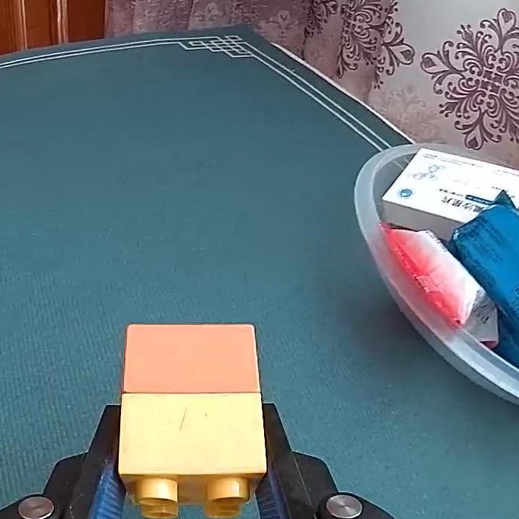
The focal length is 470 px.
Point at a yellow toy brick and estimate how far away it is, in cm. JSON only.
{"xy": [190, 437], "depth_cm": 9.6}
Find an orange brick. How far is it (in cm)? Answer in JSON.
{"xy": [190, 358], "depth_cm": 10.9}
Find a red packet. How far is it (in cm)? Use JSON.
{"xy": [431, 275], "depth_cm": 19.3}
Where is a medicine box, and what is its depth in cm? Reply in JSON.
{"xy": [457, 191], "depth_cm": 24.7}
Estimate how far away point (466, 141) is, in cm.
39.5
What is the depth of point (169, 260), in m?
0.250
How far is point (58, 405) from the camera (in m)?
0.187
